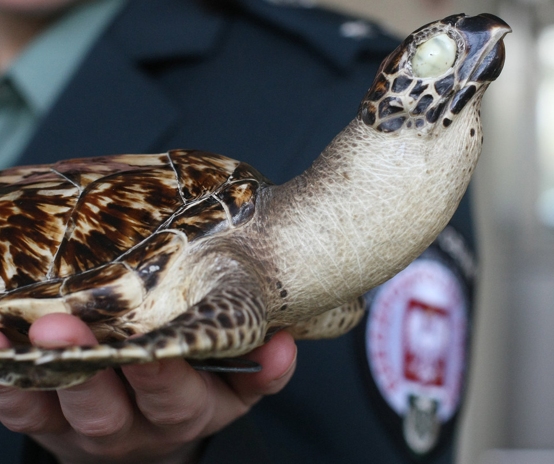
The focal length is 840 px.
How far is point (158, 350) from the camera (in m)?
0.183
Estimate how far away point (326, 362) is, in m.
0.354
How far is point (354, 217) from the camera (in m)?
0.222
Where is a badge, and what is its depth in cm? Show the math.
Position in the image: (420, 345)
Edges: (413, 453), (449, 229)
Size in the image = √((449 − 413)² + (453 − 229)²) = 227 px
True size ≈ 9.5 cm
Depth = focal length × true size / size in the image = 840 × 9.5 / 227 = 35.2 cm
